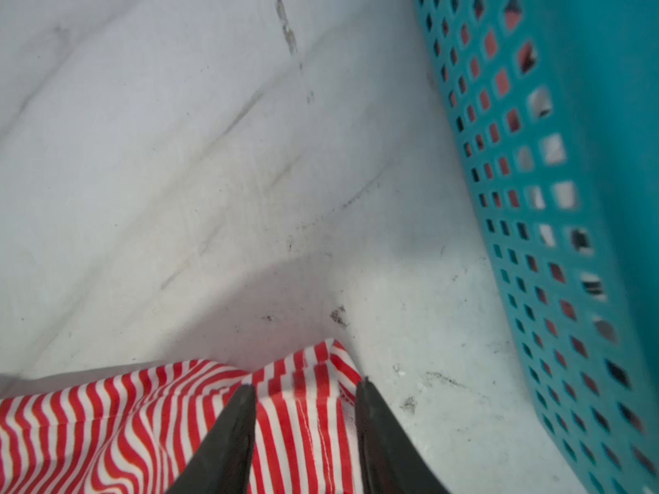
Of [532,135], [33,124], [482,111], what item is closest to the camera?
[532,135]

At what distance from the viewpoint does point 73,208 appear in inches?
5.39

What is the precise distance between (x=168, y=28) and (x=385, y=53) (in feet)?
0.373

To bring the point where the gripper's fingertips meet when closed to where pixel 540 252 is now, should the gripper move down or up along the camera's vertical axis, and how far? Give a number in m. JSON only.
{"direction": "up", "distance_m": 0.047}

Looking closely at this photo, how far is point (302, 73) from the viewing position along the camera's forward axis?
0.140 meters

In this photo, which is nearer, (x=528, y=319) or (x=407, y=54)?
(x=528, y=319)

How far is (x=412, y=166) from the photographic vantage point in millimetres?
145

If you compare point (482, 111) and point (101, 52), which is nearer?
point (482, 111)

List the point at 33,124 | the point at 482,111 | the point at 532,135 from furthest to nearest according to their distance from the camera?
the point at 33,124 > the point at 482,111 > the point at 532,135

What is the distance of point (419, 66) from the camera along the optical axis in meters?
0.143

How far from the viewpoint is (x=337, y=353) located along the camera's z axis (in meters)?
0.140

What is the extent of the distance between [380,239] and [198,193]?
9.8cm

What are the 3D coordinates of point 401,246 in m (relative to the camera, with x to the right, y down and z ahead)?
(0.036, 0.000, 0.147)

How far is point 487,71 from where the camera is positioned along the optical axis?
3.73 inches

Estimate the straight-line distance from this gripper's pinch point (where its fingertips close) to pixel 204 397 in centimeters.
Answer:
6.7

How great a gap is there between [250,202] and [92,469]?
0.503 ft

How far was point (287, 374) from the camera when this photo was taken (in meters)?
0.138

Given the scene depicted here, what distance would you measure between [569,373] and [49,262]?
0.240 m

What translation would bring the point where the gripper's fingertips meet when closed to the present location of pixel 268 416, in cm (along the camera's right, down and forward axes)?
(-2.2, 2.9, 4.0)

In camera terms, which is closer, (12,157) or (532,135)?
(532,135)

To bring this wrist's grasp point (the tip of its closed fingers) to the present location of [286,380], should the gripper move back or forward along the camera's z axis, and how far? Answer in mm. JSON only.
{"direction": "forward", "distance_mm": 41}

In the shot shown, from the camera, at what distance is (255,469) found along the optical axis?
0.141 meters

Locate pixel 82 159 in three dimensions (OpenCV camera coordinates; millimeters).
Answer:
(-134, -44, 136)

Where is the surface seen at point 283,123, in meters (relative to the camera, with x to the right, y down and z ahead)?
(-0.024, -0.060, 0.141)

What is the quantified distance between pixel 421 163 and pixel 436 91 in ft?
0.112

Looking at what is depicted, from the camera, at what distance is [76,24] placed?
0.133 meters

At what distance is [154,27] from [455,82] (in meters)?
0.151
